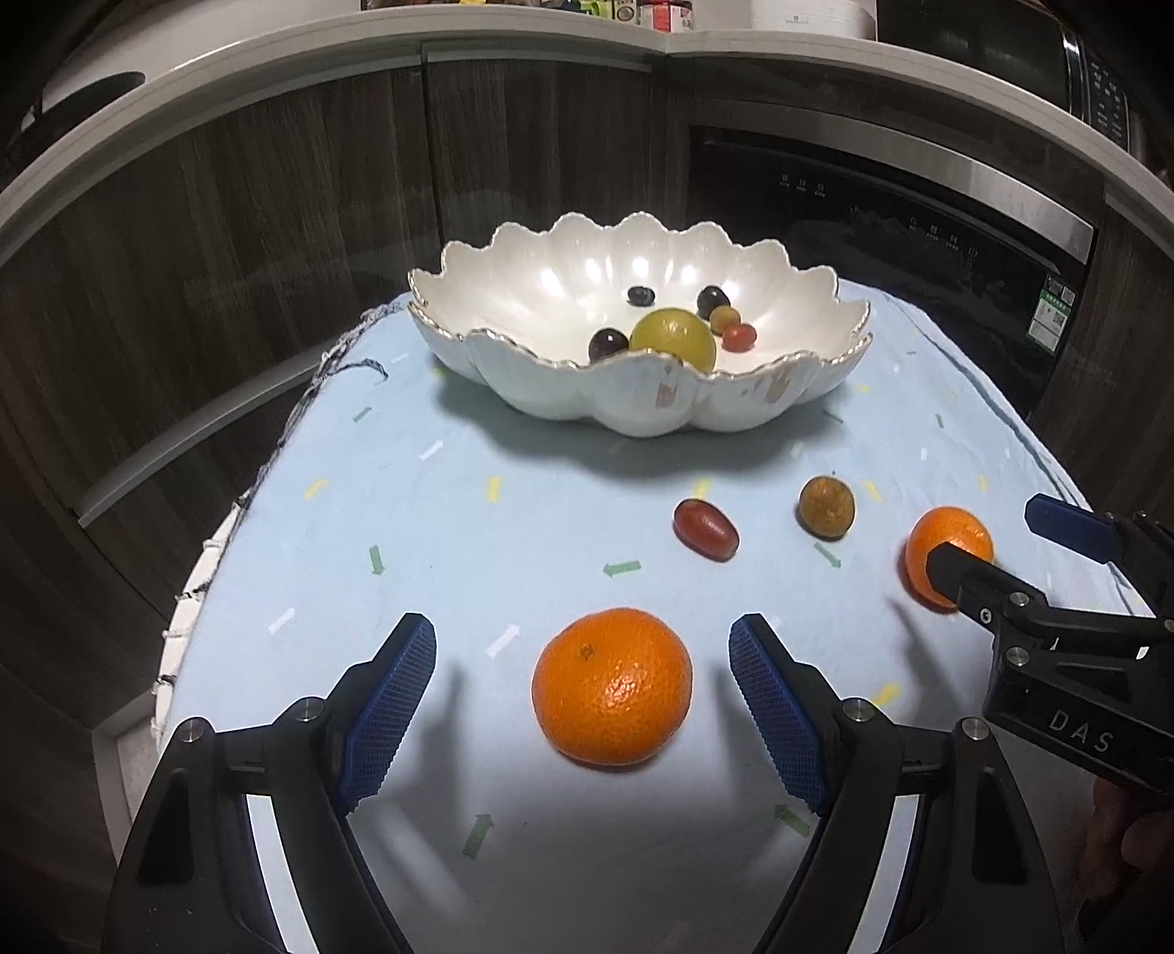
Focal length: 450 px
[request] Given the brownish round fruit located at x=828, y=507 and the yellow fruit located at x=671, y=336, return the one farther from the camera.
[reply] The yellow fruit.
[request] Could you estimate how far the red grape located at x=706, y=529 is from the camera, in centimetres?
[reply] Around 17.3 cm.
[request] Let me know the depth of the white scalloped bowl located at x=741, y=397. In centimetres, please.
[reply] Around 17.4 cm.
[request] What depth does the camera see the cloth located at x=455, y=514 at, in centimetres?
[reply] Around 19.4 cm.
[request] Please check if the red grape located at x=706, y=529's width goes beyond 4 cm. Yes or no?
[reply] No.
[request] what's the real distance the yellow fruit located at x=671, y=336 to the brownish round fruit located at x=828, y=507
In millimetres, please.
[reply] Around 113 mm.
